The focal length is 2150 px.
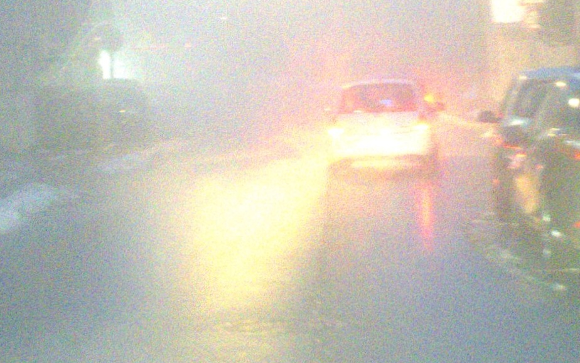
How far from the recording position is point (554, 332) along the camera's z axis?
494 inches

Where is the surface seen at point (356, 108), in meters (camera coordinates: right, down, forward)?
(0.97, -1.05, 31.28)

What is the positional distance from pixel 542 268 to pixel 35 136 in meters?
27.0

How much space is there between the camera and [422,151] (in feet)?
102

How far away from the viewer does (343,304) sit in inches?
571

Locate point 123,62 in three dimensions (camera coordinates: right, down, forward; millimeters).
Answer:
(-3521, -2508, 45700)

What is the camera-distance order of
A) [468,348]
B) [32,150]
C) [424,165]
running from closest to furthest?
1. [468,348]
2. [424,165]
3. [32,150]

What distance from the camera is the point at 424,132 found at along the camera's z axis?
3110 centimetres

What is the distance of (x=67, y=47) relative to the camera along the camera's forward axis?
47388mm

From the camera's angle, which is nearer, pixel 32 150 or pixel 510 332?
pixel 510 332

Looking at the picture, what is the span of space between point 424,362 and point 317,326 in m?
1.89

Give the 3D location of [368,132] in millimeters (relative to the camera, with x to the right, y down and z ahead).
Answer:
(1141, -699, 31180)

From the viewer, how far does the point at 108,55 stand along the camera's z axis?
150 ft

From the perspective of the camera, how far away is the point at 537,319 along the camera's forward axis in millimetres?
13317

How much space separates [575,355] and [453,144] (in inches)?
778

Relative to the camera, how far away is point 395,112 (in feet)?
102

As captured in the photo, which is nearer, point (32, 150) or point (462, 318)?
point (462, 318)

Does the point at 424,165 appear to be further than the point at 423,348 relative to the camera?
Yes

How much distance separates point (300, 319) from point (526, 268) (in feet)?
10.1

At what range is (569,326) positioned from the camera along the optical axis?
12.8 metres

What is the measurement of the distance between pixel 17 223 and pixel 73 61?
80.4 ft

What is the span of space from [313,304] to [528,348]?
118 inches

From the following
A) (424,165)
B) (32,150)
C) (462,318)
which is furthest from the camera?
(32,150)
